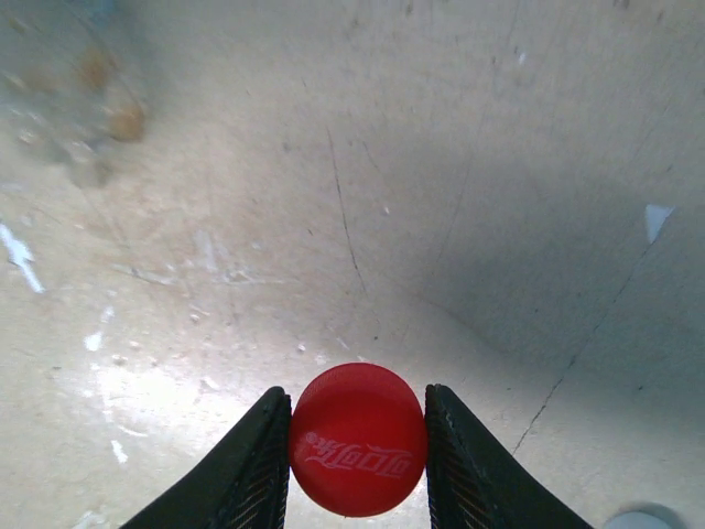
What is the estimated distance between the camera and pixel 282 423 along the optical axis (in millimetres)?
85

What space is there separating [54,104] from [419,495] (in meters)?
0.20

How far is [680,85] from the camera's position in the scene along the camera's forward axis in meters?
0.15

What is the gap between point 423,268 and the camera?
0.16 m

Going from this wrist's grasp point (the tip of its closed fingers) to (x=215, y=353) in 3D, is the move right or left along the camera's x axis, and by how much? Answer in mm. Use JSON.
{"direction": "left", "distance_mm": 54}

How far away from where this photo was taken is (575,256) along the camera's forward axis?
0.516 ft

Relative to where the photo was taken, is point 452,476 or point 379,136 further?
point 379,136

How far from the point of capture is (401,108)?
0.16m

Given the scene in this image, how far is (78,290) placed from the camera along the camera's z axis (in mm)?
167

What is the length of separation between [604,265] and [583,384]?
4.4 cm

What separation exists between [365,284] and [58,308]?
12.0cm

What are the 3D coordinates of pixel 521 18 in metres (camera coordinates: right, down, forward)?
(0.062, -0.090, 0.158)

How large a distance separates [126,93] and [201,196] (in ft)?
0.17

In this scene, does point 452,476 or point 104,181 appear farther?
point 104,181

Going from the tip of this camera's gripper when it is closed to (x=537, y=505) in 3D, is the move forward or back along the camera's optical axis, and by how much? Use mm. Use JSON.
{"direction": "back", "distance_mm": 44}

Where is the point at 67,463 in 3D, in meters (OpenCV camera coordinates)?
(-0.111, 0.079, 0.167)

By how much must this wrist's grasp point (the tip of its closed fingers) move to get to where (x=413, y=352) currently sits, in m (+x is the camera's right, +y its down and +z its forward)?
(0.021, 0.001, 0.064)

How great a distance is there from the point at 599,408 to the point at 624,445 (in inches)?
0.64

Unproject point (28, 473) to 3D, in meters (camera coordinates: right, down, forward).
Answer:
(-0.127, 0.083, 0.168)

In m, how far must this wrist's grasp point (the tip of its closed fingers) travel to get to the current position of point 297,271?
0.08

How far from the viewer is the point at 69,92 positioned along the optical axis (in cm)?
16.7

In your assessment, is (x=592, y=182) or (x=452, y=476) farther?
(x=592, y=182)

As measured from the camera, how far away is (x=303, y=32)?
0.532ft

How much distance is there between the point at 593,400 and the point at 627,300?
39 mm

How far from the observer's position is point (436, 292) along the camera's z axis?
16.0cm
